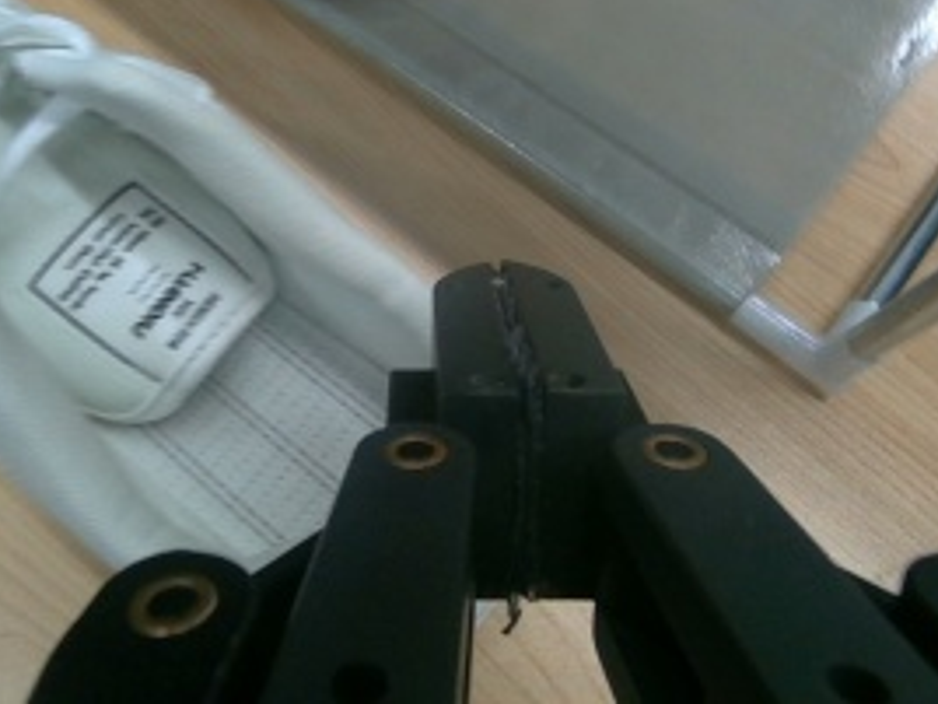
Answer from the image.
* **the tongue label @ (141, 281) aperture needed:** 42 millimetres.
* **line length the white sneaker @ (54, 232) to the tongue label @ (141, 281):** 24 millimetres.
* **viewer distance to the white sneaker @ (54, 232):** 184 millimetres.
